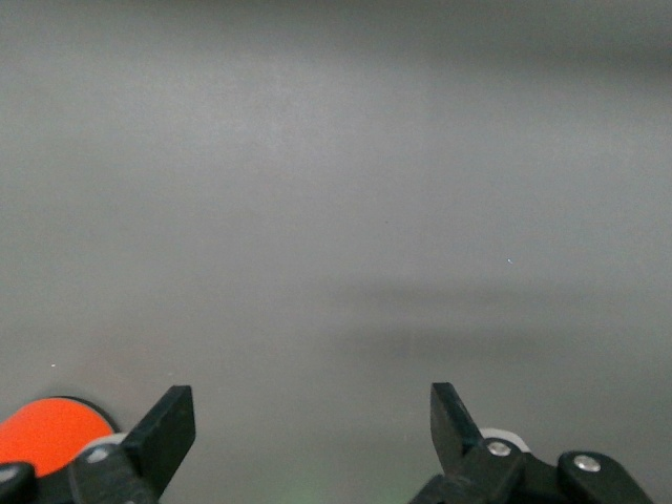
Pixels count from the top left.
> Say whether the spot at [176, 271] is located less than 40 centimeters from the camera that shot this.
no
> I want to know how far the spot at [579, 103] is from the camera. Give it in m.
0.558 meters
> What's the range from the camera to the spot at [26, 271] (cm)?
60.3 centimeters
